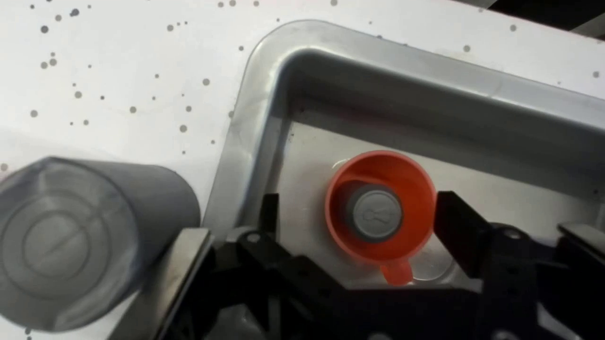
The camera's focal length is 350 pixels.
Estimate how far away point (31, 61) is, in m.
0.150
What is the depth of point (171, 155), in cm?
15.2
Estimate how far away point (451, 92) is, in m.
0.154
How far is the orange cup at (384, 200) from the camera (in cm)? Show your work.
Physical size ≈ 5.7 cm
Endpoints: (359, 259), (404, 155)
Size in the image = √((404 − 359)² + (259 − 155)²) = 113 px
Distance = focal length × physical size ÷ size in the image = 350 × 5.7 ÷ 113 = 17.7 cm
